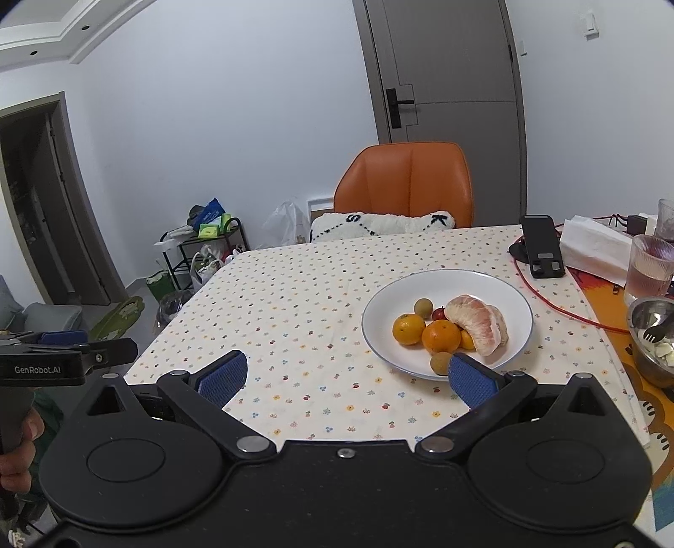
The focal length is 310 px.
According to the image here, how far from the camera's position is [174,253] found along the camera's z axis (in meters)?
2.193

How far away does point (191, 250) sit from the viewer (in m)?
2.178

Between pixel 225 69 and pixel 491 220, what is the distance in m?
1.959

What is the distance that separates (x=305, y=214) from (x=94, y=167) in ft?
6.697

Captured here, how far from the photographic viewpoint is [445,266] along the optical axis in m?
0.521

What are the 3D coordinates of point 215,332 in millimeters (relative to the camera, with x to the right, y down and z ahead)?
(-213, 88, 473)

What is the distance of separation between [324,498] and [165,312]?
2.194 metres

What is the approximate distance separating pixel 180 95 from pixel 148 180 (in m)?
0.723

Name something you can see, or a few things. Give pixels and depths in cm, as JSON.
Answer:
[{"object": "table", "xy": [295, 295], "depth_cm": 53.5}, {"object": "white plate", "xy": [447, 283], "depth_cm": 43.2}]

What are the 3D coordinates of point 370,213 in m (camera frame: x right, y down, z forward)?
(0.080, -0.217, 1.035)

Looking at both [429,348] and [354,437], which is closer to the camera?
[354,437]

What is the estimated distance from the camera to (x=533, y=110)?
1304mm

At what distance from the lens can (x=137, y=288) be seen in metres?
2.482

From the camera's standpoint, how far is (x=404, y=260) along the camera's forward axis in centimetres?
57.4

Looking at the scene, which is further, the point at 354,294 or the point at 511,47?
the point at 511,47

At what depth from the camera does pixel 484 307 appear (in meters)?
0.333

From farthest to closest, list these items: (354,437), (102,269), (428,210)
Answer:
1. (102,269)
2. (428,210)
3. (354,437)

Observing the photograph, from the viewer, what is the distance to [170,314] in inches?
73.49
